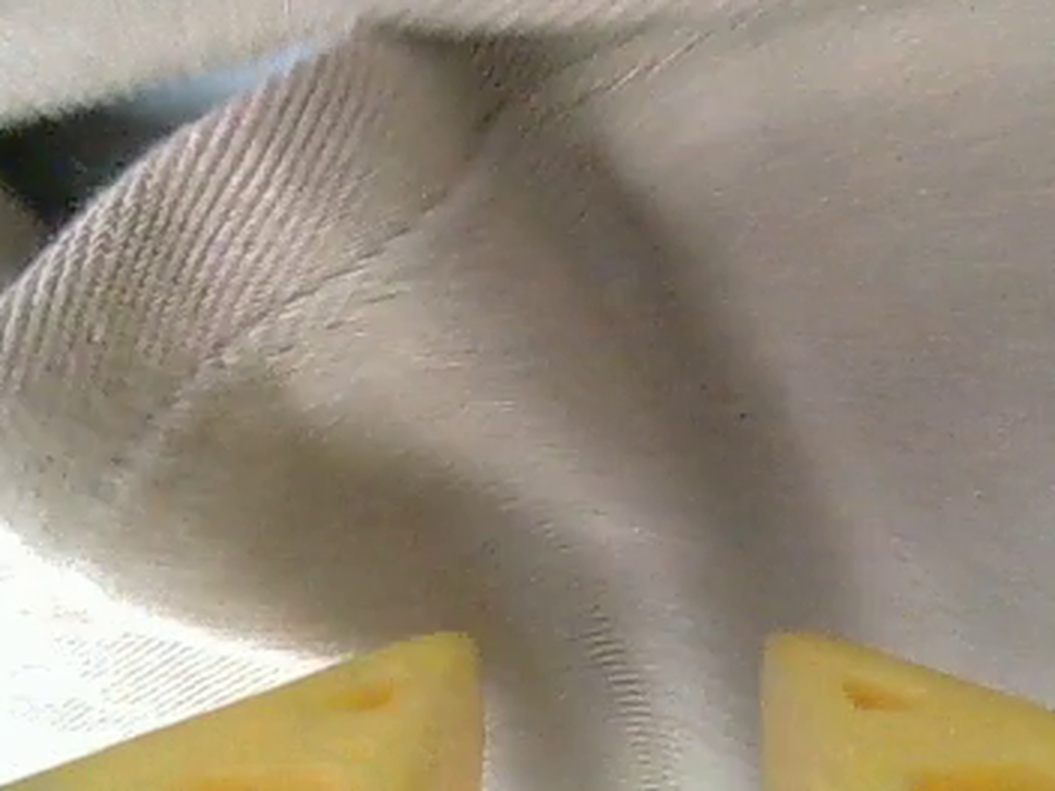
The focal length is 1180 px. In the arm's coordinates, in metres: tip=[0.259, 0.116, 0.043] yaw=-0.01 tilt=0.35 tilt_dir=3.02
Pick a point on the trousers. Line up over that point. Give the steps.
Trousers: at (645, 417)
Where the gripper would land: (729, 469)
Offset right in the image: about -0.008 m
Offset up in the image: about 0.005 m
Image right, in the arm's axes = (cos(yaw), sin(yaw)) = (cos(-0.01), sin(-0.01)) = (1.000, -0.010)
Image up, in the arm's axes = (-sin(yaw), cos(yaw)) = (0.010, 1.000)
Move = offset right * image right + offset up * image up = -0.008 * (1.000, -0.010) + 0.005 * (0.010, 1.000) = (-0.008, 0.005) m
Goal = tip + move = (0.259, 0.116) + (-0.008, 0.005) = (0.251, 0.121) m
Length of the move = sqrt((-0.008)^2 + 0.005^2) = 0.009 m
Already lined up (within 0.02 m)? 0.009 < 0.02, so yes
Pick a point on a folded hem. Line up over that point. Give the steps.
Folded hem: at (169, 328)
Where the gripper would land: (729, 469)
Offset right in the image: about -0.052 m
Offset up in the image: about 0.015 m
Image right, in the arm's axes = (cos(yaw), sin(yaw)) = (cos(-0.01), sin(-0.01)) = (1.000, -0.010)
Image up, in the arm's axes = (-sin(yaw), cos(yaw)) = (0.010, 1.000)
Move = offset right * image right + offset up * image up = -0.052 * (1.000, -0.010) + 0.015 * (0.010, 1.000) = (-0.052, 0.016) m
Goal = tip + move = (0.259, 0.116) + (-0.052, 0.016) = (0.207, 0.132) m
Length of the move = sqrt((-0.052)^2 + 0.016^2) = 0.054 m
Already lined up (within 0.02 m)? 0.054 >= 0.02, so no
